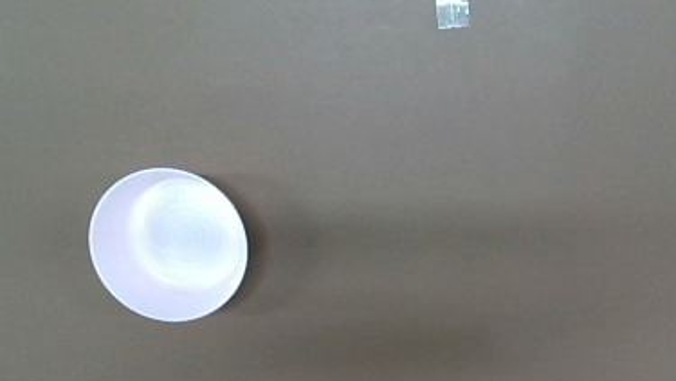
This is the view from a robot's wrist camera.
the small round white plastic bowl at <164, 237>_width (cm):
11.9
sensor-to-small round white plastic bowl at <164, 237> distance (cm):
56.7
